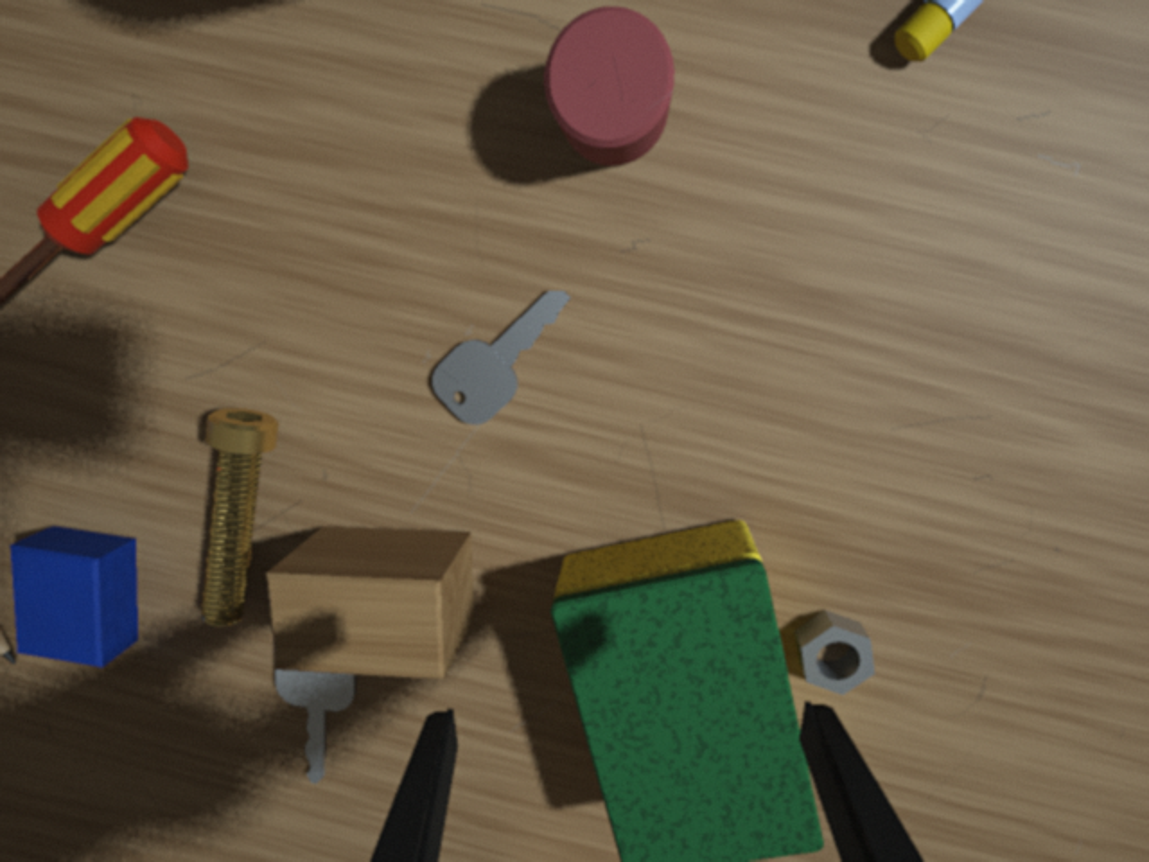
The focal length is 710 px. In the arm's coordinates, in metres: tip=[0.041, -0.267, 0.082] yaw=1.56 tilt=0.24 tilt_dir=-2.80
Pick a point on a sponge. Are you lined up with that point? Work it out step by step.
Sponge: pixel (686, 697)
Spot straight below the gripper: (632, 538)
Offset right in the image ≈ 0.013 m
Offset up in the image ≈ -0.030 m
Image right, in the arm's axes = (cos(yaw), sin(yaw)) = (cos(1.56), sin(1.56)) = (0.011, 1.000)
Image up, in the arm's axes = (-sin(yaw), cos(yaw)) = (-1.000, 0.011)
Move = offset right * image right + offset up * image up = 0.013 * (0.011, 1.000) + (-0.030) * (-1.000, 0.011) = (0.030, 0.013) m
New position = tip + move = (0.041, -0.267) + (0.030, 0.013) = (0.071, -0.254) m
Length of the move = sqrt(0.030^2 + 0.013^2) = 0.033 m
Lined up (within 0.02 m)? 0.033 >= 0.02, so no
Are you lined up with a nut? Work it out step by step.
Nut: pixel (842, 667)
Spot straight below the gripper: (632, 538)
Offset right in the image ≈ 0.061 m
Offset up in the image ≈ -0.038 m
Image right, in the arm's axes = (cos(yaw), sin(yaw)) = (cos(1.56), sin(1.56)) = (0.011, 1.000)
Image up, in the arm's axes = (-sin(yaw), cos(yaw)) = (-1.000, 0.011)
Move = offset right * image right + offset up * image up = 0.061 * (0.011, 1.000) + (-0.038) * (-1.000, 0.011) = (0.039, 0.061) m
New position = tip + move = (0.041, -0.267) + (0.039, 0.061) = (0.080, -0.206) m
Length of the move = sqrt(0.039^2 + 0.061^2) = 0.072 m
Lined up (within 0.02 m)? 0.072 >= 0.02, so no
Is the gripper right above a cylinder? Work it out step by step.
Cylinder: pixel (611, 83)
Spot straight below the gripper: (632, 538)
Offset right in the image ≈ -0.004 m
Offset up in the image ≈ 0.118 m
Image right, in the arm's axes = (cos(yaw), sin(yaw)) = (cos(1.56), sin(1.56)) = (0.011, 1.000)
Image up, in the arm's axes = (-sin(yaw), cos(yaw)) = (-1.000, 0.011)
Move = offset right * image right + offset up * image up = -0.004 * (0.011, 1.000) + 0.118 * (-1.000, 0.011) = (-0.118, -0.003) m
New position = tip + move = (0.041, -0.267) + (-0.118, -0.003) = (-0.077, -0.270) m
Length of the move = sqrt((-0.118)^2 + (-0.003)^2) = 0.118 m
Lined up (within 0.02 m)? 0.118 >= 0.02, so no
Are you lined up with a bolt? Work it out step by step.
Bolt: pixel (234, 507)
Spot straight below the gripper: (632, 538)
Offset right in the image ≈ -0.115 m
Offset up in the image ≈ 0.014 m
Image right, in the arm's axes = (cos(yaw), sin(yaw)) = (cos(1.56), sin(1.56)) = (0.011, 1.000)
Image up, in the arm's axes = (-sin(yaw), cos(yaw)) = (-1.000, 0.011)
Move = offset right * image right + offset up * image up = -0.115 * (0.011, 1.000) + 0.014 * (-1.000, 0.011) = (-0.015, -0.115) m
New position = tip + move = (0.041, -0.267) + (-0.015, -0.115) = (0.026, -0.382) m
Length of the move = sqrt((-0.015)^2 + (-0.115)^2) = 0.116 m
Lined up (within 0.02 m)? 0.116 >= 0.02, so no
